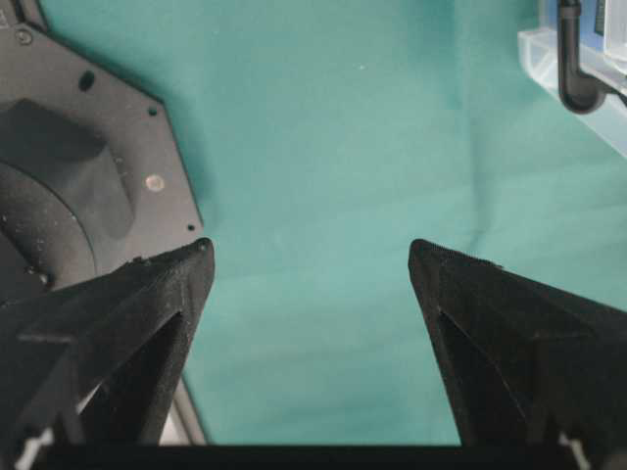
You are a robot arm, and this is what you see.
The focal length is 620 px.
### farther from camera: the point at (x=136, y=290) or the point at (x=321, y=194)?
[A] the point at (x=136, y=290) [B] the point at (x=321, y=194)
[B] the point at (x=321, y=194)

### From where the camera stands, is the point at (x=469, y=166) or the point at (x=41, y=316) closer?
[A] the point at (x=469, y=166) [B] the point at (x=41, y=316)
[B] the point at (x=41, y=316)

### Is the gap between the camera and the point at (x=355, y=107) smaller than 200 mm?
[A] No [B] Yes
[A] No

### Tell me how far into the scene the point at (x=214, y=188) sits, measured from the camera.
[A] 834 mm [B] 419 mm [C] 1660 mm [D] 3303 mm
[B] 419 mm

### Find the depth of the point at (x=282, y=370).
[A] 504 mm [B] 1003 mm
[A] 504 mm

